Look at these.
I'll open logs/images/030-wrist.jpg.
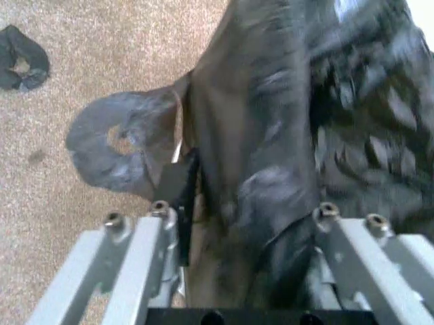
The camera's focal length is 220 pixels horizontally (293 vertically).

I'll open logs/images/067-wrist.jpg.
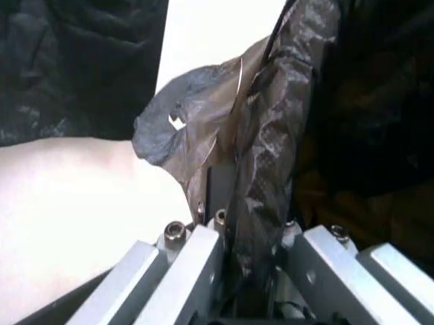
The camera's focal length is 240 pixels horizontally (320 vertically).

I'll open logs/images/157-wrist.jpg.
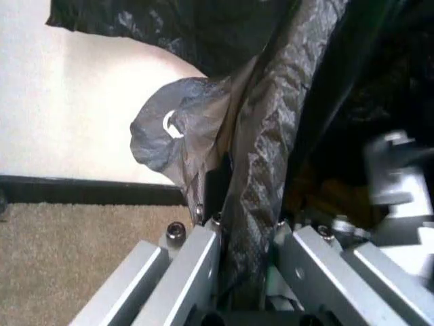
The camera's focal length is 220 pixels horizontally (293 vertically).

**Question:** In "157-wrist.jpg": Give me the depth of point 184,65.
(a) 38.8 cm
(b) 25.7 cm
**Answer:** a

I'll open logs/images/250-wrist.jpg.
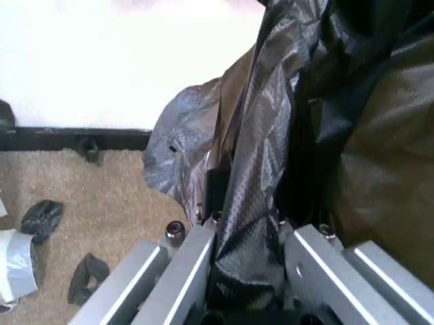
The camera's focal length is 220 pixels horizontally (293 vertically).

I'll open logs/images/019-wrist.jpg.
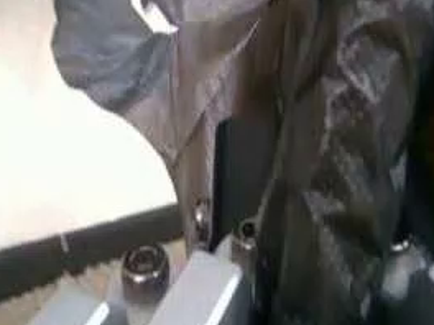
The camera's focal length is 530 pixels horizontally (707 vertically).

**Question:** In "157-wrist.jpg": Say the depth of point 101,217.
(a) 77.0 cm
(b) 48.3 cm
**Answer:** b

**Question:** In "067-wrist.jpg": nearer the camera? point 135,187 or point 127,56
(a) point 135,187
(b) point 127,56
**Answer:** b

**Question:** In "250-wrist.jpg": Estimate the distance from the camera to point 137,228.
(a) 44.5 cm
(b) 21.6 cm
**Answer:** a

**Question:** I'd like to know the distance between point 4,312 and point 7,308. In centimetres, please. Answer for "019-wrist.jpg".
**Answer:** 0.6 cm.

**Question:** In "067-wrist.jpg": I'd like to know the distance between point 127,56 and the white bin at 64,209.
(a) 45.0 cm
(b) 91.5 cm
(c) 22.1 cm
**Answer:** c

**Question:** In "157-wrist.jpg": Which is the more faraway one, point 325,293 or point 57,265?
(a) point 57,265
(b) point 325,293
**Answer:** a

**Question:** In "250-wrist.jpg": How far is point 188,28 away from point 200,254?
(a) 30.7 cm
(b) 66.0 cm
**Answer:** a

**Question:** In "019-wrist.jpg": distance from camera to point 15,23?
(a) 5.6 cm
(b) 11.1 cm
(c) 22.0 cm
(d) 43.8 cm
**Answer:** d

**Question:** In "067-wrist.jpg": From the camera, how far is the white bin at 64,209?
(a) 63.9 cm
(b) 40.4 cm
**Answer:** b

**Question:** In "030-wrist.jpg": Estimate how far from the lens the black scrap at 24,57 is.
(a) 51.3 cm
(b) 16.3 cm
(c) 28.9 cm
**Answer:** c

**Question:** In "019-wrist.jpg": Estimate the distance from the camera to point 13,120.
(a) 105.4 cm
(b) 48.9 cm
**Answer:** b

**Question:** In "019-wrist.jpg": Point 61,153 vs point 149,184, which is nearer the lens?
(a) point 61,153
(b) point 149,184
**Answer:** a

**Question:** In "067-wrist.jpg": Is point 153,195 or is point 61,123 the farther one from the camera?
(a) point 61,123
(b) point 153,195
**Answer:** b

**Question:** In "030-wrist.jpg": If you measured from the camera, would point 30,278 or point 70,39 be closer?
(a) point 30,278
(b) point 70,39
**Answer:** a

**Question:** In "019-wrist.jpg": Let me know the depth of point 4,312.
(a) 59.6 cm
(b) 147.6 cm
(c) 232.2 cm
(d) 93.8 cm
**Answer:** a

